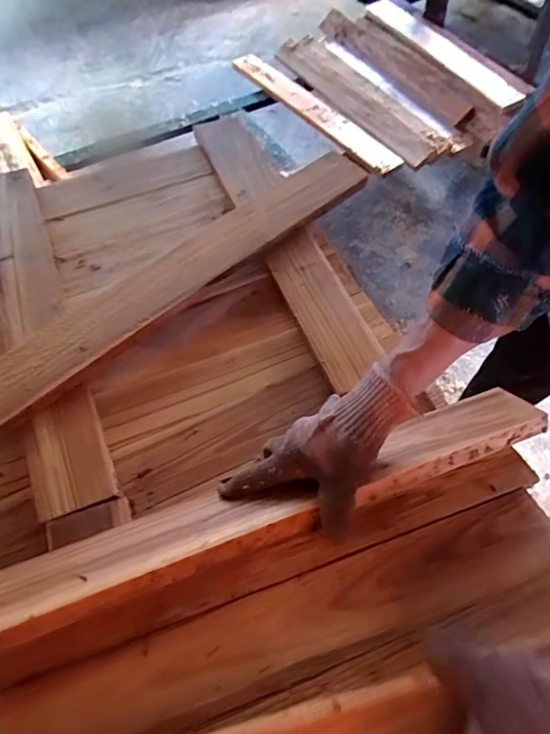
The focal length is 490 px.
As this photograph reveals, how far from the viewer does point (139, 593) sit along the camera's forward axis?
36.9cm

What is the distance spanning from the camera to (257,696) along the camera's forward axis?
36.2cm

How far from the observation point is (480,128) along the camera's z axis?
1237 mm

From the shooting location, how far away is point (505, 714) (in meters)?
0.269

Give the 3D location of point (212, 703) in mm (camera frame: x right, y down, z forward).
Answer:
(-46, 250, 359)

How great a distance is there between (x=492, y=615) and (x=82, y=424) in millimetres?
429

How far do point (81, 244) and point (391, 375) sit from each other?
0.481 metres

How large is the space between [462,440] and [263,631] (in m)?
0.231

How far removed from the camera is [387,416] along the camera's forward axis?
373mm

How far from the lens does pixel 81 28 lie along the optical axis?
87.92 inches

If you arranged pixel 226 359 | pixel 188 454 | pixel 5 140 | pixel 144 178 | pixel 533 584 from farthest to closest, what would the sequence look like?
pixel 5 140
pixel 144 178
pixel 226 359
pixel 188 454
pixel 533 584

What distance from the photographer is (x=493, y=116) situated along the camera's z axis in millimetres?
1220

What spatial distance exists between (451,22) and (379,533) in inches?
94.76

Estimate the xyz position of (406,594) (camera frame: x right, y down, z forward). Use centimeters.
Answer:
(11.0, 18.9, 39.2)

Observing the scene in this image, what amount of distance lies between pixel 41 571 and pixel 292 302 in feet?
1.179

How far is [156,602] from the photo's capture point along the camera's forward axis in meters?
0.378

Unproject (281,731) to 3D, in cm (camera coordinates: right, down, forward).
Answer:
(0.5, 23.7, 31.1)

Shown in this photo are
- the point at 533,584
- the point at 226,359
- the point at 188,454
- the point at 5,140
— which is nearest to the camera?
the point at 533,584

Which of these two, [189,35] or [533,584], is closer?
[533,584]

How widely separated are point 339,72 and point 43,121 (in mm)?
1092

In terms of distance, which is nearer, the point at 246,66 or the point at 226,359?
the point at 226,359

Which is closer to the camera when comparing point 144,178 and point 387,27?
point 144,178

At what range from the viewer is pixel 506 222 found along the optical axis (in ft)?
1.141
